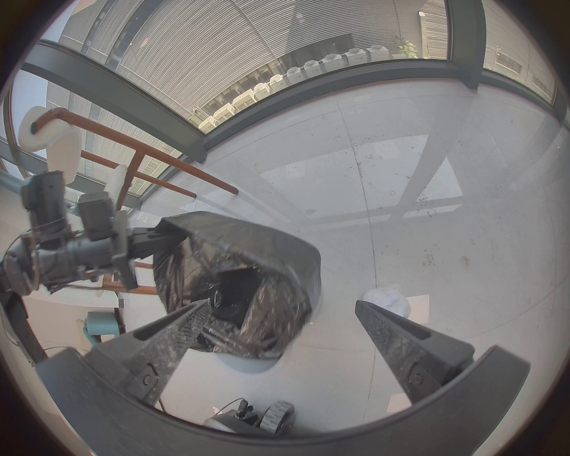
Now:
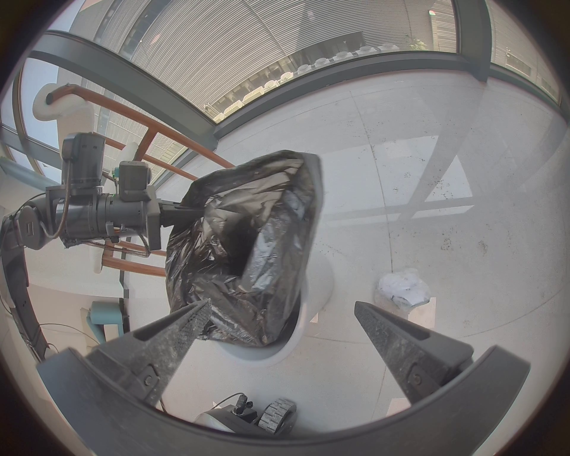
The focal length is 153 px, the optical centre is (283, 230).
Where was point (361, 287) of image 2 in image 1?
[347, 301]
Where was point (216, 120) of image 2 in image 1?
[205, 129]
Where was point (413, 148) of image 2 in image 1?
[399, 165]
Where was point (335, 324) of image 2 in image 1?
[324, 333]
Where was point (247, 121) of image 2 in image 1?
[236, 132]
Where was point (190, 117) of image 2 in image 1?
[178, 128]
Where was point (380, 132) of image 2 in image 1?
[367, 148]
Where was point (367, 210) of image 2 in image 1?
[353, 229]
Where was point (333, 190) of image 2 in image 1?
[321, 208]
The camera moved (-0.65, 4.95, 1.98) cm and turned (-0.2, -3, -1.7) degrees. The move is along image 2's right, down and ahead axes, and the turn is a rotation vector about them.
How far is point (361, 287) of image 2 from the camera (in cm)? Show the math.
Match in image 1: (347, 301)
Lens distortion: too large to triangulate
Depth by eye ≈ 32.7 cm
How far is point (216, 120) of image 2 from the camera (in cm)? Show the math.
Match in image 1: (205, 129)
Lens distortion: too large to triangulate
Depth by eye ≈ 75.8 cm
